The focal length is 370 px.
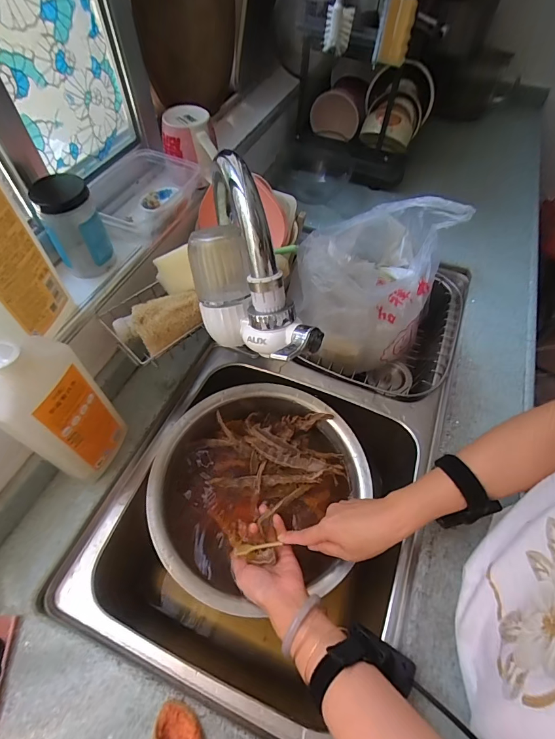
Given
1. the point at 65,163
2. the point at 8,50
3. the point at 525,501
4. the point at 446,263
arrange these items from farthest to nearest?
the point at 446,263 > the point at 65,163 > the point at 8,50 > the point at 525,501

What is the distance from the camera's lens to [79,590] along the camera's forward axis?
0.435m

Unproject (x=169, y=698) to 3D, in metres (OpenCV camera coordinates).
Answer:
(-0.106, 0.324, 0.363)

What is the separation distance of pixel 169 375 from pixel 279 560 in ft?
1.039

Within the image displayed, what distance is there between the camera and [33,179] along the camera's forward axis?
437 mm

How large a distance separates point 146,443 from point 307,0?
2.583 ft

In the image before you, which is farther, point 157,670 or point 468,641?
point 157,670

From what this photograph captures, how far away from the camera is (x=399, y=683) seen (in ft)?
1.140

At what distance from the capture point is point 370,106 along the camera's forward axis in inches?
34.43

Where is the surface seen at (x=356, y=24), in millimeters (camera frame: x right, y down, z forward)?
(135, -591, 630)

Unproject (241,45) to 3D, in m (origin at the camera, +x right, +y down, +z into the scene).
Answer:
(-0.080, -0.716, 0.812)

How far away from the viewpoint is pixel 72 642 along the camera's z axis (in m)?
0.389

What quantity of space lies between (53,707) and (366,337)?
0.581 metres

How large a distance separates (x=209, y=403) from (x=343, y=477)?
23.1 centimetres

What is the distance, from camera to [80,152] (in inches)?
20.26

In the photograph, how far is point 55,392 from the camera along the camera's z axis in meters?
0.350

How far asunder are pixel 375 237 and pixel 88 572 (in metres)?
0.695

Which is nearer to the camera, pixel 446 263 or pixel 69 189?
pixel 69 189

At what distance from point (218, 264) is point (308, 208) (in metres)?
0.576

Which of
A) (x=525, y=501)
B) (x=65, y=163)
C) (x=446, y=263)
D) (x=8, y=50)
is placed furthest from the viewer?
(x=446, y=263)

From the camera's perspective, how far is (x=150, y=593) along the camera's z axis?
1.813 ft

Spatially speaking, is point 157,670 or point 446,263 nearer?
point 157,670

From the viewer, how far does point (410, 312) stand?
0.624 metres
